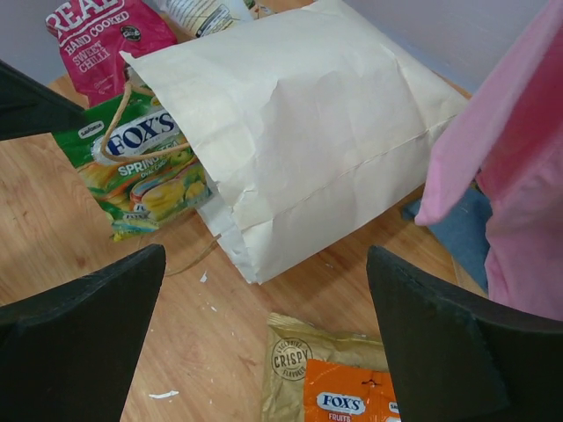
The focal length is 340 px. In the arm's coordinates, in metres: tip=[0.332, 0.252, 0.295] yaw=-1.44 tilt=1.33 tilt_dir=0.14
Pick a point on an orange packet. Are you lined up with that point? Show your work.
Orange packet: pixel (340, 393)
Where the gripper would land if lowered vertically: (287, 329)
Offset right in the picture ~ 0.050 m
Offset up in the picture ~ -0.061 m
Picture right, in the arm's axes = (cos(yaw), sin(yaw)) = (cos(-1.44), sin(-1.44)) = (0.130, -0.991)
Picture up, in the arm's axes = (-sin(yaw), cos(yaw)) = (0.991, 0.130)
Move = offset right * picture right + offset up * picture up = 0.050 * (0.130, -0.991) + (-0.061) * (0.991, 0.130) = (-0.054, -0.057) m
New position = tip + move = (0.332, 0.252) + (-0.054, -0.057) = (0.278, 0.195) m
Length of the move = sqrt((-0.054)**2 + (-0.057)**2) = 0.079 m
Lined up (within 0.02 m)? 0.079 >= 0.02, so no
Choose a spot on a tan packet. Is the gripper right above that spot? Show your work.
Tan packet: pixel (296, 342)
Where the gripper would land if lowered vertically: (287, 329)
Offset right in the picture ~ 0.009 m
Offset up in the picture ~ -0.013 m
Picture right, in the arm's axes = (cos(yaw), sin(yaw)) = (cos(-1.44), sin(-1.44)) = (0.130, -0.991)
Picture up, in the arm's axes = (-sin(yaw), cos(yaw)) = (0.991, 0.130)
Move = offset right * picture right + offset up * picture up = 0.009 * (0.130, -0.991) + (-0.013) * (0.991, 0.130) = (-0.012, -0.011) m
New position = tip + move = (0.332, 0.252) + (-0.012, -0.011) = (0.320, 0.241) m
Length of the move = sqrt((-0.012)**2 + (-0.011)**2) = 0.016 m
Lined up (within 0.02 m)? 0.016 < 0.02, so yes
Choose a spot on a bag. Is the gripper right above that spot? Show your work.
Bag: pixel (311, 145)
Where the gripper would land if lowered vertically: (287, 329)
Offset right in the picture ~ 0.031 m
Offset up in the picture ~ 0.156 m
Picture right, in the arm's axes = (cos(yaw), sin(yaw)) = (cos(-1.44), sin(-1.44)) = (0.130, -0.991)
Picture up, in the arm's axes = (-sin(yaw), cos(yaw)) = (0.991, 0.130)
Move = offset right * picture right + offset up * picture up = 0.031 * (0.130, -0.991) + 0.156 * (0.991, 0.130) = (0.159, -0.010) m
New position = tip + move = (0.332, 0.252) + (0.159, -0.010) = (0.491, 0.242) m
Length of the move = sqrt(0.159**2 + (-0.010)**2) = 0.159 m
Lined up (within 0.02 m)? 0.159 >= 0.02, so no
